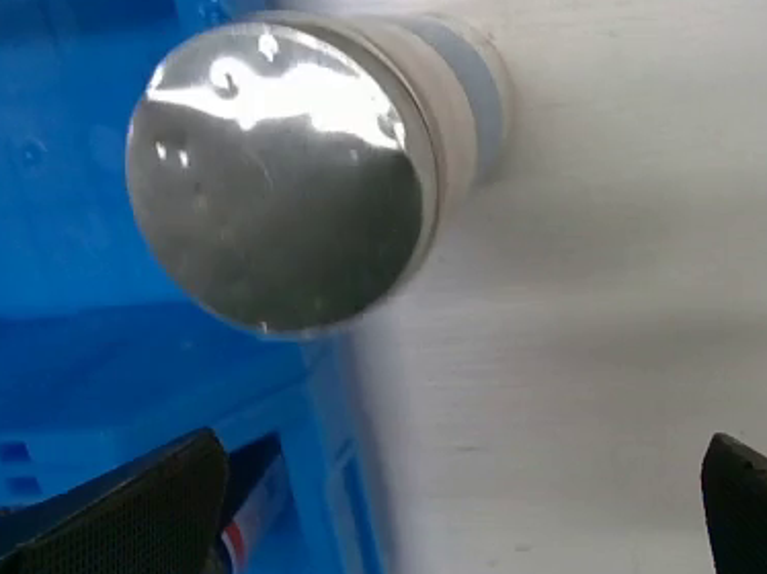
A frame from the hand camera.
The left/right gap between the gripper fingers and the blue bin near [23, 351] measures 17 centimeters to the left.
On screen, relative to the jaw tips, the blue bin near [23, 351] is higher.
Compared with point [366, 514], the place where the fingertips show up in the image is higher.
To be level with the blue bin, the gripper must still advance 10 centimeters.
